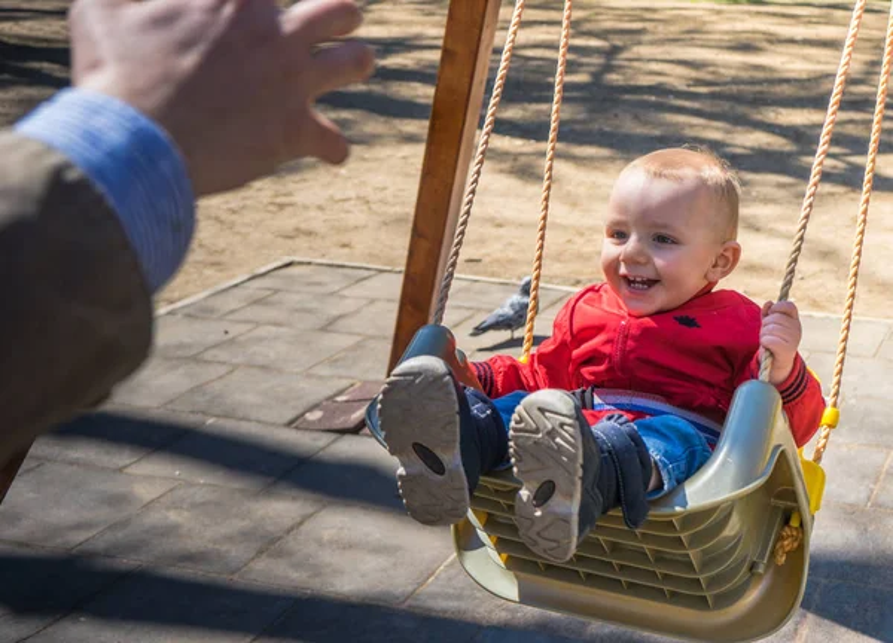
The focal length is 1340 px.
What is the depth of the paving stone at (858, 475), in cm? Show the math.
Opposite edges: (823, 464), (892, 464)
Physical size: about 22.3 cm
Apparent size = 892 - 823 = 69 px
Distance = focal length * physical size / apparent size = 1340 * 22.3 / 69 = 433.1 cm
